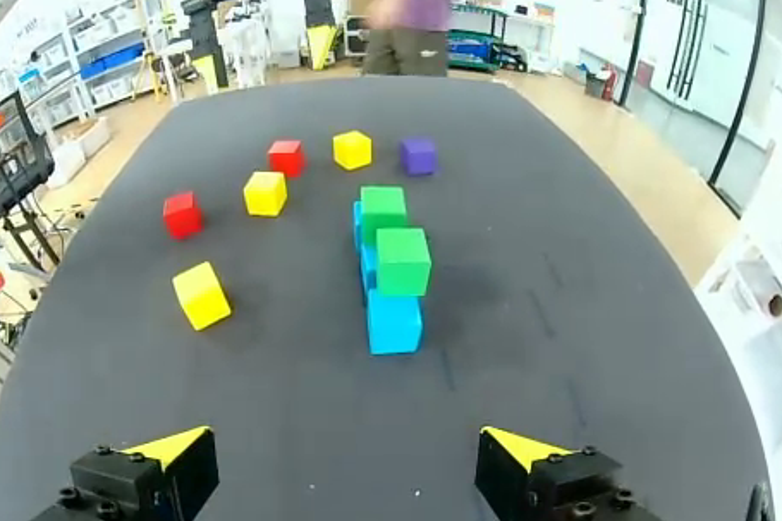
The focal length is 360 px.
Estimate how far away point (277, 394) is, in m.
0.215
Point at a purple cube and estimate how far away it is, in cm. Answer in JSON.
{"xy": [420, 153], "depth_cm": 34.5}
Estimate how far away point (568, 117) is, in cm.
239.2
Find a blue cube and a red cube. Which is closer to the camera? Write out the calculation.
Blue cube: pixel (392, 313), depth ≈ 21.4 cm
Red cube: pixel (183, 215), depth ≈ 29.7 cm
Comparison: 21.4 < 29.7
Closer: blue cube
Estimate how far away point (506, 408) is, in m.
0.204
